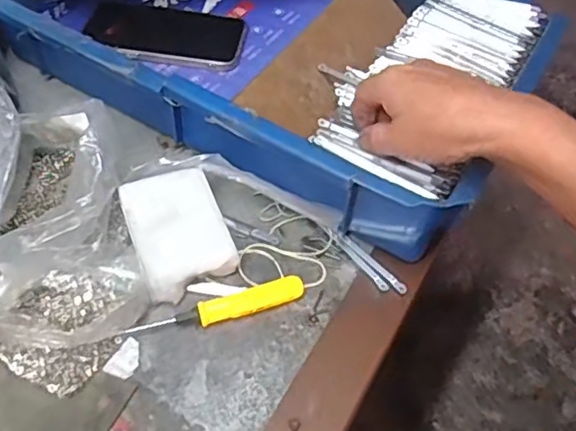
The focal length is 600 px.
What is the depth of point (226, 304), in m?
0.369
